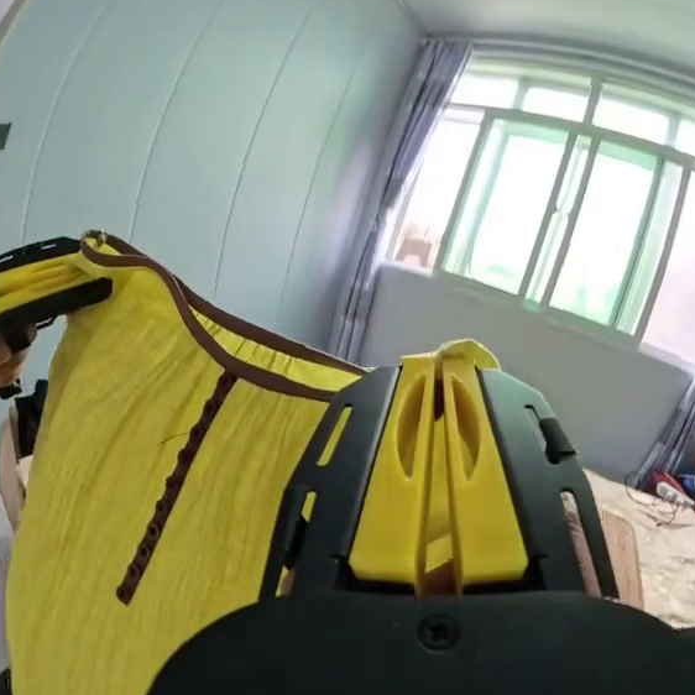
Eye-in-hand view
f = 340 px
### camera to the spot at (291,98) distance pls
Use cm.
199.4

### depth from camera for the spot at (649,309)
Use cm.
170.5

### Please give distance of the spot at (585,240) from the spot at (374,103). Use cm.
201.1

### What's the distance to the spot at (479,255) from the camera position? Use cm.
249.0

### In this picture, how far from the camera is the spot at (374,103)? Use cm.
247.5

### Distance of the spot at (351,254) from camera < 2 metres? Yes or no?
No

